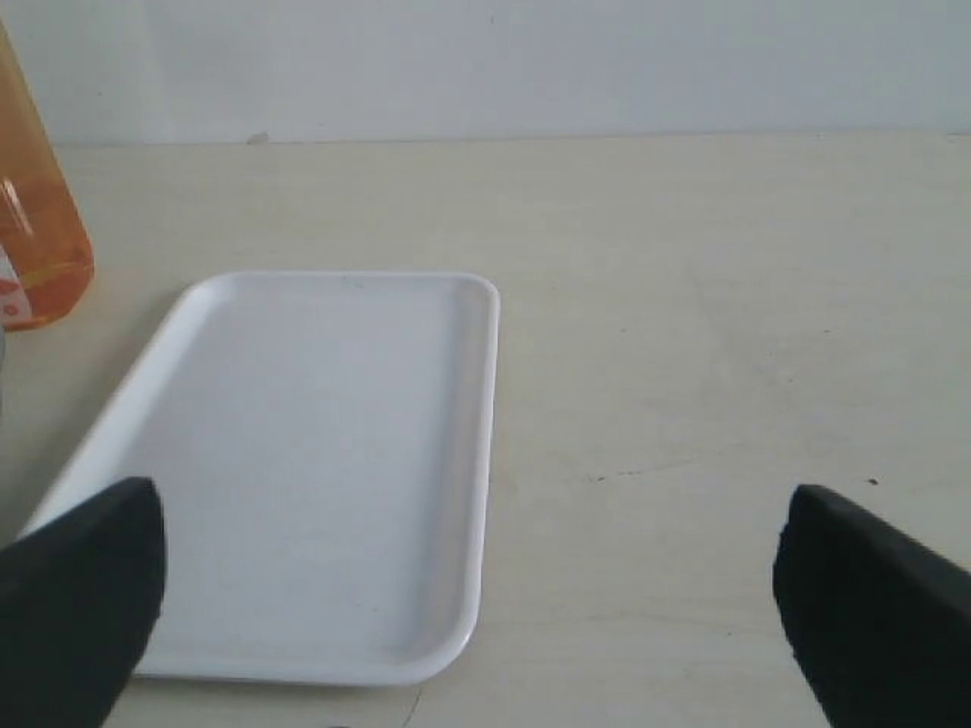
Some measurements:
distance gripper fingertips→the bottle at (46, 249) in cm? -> 42.2 centimetres
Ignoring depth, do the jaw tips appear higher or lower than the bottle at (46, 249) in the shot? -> Lower
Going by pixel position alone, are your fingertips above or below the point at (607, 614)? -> Above
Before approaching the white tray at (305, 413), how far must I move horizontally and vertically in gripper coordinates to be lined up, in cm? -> Left 8.9 centimetres, then down 10.3 centimetres
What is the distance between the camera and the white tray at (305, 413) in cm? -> 38.6 centimetres
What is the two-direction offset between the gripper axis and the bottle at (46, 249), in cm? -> Left 25.3 centimetres, then down 3.8 centimetres
